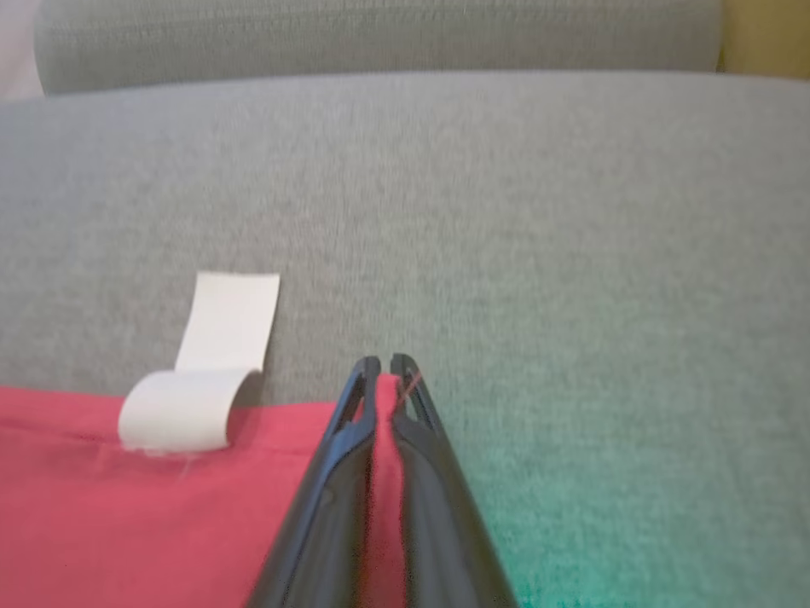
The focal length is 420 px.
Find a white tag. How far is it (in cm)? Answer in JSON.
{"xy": [176, 408], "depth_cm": 9.9}
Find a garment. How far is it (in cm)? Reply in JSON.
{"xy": [1, 511], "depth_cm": 9.6}
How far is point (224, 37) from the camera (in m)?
0.290
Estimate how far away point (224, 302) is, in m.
0.127
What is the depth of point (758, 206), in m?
0.142
